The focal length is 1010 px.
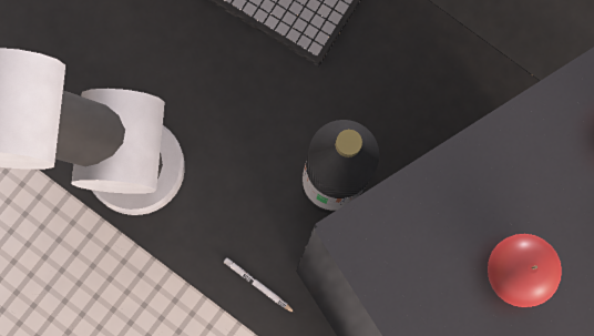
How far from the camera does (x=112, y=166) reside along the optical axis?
48.18 inches

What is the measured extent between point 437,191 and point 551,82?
0.153 meters

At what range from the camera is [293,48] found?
4.889 feet

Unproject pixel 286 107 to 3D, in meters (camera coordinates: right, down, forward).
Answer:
(-0.016, -0.090, 1.488)

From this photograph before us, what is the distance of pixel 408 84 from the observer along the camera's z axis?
150.0 cm

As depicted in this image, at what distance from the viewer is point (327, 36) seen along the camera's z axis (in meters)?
1.491

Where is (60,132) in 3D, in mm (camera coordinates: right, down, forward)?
(-267, -40, 1147)

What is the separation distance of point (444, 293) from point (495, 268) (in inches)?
2.39

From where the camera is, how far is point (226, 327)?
225.3 centimetres

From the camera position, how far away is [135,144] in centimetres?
123.7

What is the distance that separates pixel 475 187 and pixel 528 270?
0.341 ft

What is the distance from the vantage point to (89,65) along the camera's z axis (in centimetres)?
148.9

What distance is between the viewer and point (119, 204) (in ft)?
4.661

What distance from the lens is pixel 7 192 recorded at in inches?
90.14

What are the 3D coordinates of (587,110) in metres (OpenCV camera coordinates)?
(0.275, -0.054, 0.942)
